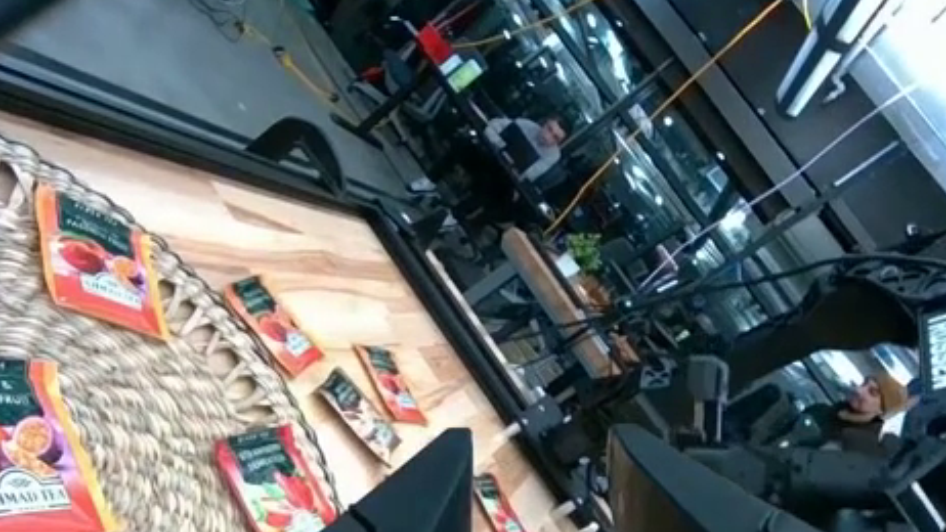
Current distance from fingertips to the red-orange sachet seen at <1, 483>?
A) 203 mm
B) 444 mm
A
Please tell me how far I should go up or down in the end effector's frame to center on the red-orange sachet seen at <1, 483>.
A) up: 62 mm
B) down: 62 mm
B
